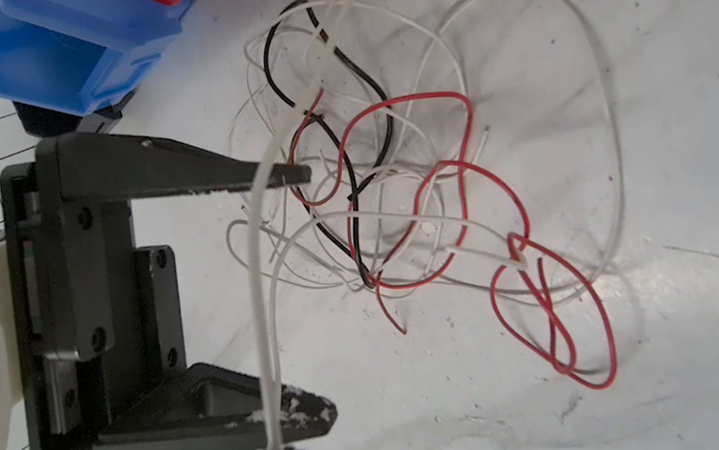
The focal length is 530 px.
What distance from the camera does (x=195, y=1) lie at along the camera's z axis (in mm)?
323

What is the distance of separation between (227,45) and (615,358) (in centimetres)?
25.1

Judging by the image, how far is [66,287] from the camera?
0.14 m

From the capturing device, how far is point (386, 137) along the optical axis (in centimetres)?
25.2

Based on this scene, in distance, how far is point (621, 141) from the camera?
0.611ft

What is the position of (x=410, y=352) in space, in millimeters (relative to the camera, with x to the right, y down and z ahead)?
(25, 65, 312)

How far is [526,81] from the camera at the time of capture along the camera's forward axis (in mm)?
198

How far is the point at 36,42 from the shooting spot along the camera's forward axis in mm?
367

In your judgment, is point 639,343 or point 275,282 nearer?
point 639,343

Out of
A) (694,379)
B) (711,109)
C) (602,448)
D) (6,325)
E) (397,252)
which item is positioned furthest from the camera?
(397,252)

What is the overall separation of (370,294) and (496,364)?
0.08m

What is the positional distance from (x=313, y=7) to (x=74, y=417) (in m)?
0.20

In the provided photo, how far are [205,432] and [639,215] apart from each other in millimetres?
153

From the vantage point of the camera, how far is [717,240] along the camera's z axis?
18.1 cm

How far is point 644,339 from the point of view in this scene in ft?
0.69

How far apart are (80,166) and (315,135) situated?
0.524ft

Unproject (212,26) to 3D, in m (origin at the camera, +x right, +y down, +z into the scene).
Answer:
(-0.095, -0.119, 0.322)

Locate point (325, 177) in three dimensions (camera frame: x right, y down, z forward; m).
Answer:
(-0.022, -0.026, 0.301)

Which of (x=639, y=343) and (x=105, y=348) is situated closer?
(x=105, y=348)

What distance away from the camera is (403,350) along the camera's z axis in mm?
315

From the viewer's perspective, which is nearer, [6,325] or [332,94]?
[6,325]

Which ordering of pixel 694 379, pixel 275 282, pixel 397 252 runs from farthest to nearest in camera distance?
1. pixel 275 282
2. pixel 397 252
3. pixel 694 379

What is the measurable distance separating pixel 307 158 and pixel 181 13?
11.4cm
